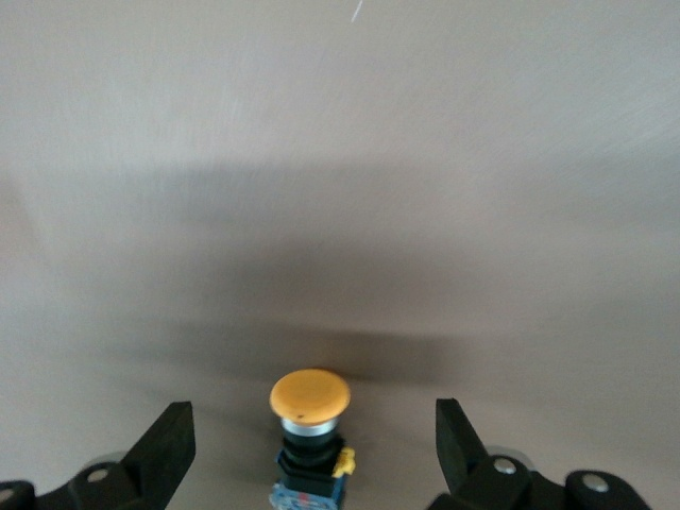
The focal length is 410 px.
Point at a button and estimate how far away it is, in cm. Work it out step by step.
Location: (309, 396)
Endpoints: (270, 398), (350, 398)
Span in pixels = 350 − 270 = 80 px
Real span ≈ 4.0 cm
Distance = focal length × real span ÷ span in pixels = 410 × 4.0 ÷ 80 = 20.5 cm
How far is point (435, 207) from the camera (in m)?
0.192
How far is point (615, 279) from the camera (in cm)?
18.1
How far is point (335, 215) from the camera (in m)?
0.204
